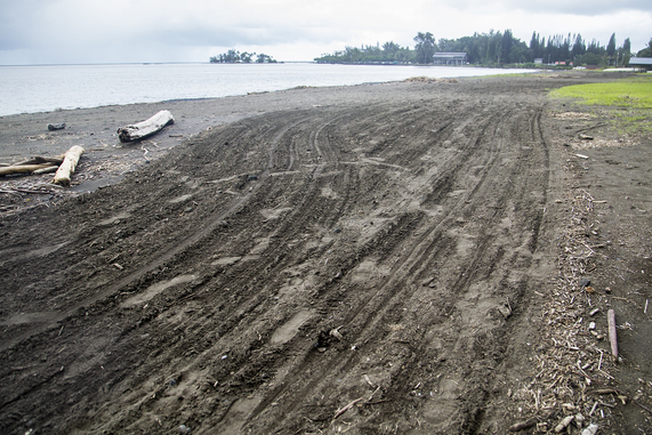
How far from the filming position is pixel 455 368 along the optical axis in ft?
8.42

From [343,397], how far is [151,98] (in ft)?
85.7

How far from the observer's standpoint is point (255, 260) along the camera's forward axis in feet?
13.4

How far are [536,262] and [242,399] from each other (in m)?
3.38

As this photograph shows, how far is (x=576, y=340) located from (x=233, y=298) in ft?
10.1

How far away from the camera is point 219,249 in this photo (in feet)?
14.3

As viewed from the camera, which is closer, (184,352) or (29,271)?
(184,352)

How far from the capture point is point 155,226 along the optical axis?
498cm

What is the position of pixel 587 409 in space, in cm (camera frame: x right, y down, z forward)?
(174, 127, 218)

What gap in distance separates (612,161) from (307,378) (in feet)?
26.6

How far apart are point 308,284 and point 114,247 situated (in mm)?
2646

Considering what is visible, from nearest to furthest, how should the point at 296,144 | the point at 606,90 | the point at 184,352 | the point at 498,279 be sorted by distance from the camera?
1. the point at 184,352
2. the point at 498,279
3. the point at 296,144
4. the point at 606,90

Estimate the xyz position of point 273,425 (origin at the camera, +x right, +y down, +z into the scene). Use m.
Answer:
(-0.34, 1.35, 2.22)

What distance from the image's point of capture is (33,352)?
289cm

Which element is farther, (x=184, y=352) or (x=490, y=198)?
(x=490, y=198)

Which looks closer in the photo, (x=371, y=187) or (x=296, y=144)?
(x=371, y=187)

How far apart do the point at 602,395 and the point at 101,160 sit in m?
9.81

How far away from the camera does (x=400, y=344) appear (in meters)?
2.81

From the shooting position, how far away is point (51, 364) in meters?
2.76

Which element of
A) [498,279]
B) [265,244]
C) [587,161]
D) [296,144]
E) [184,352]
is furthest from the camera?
[296,144]

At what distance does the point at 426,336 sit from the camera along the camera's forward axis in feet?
9.45

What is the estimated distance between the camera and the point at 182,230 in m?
4.86

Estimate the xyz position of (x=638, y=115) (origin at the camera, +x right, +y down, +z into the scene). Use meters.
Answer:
(11.33, -3.68, 12.05)
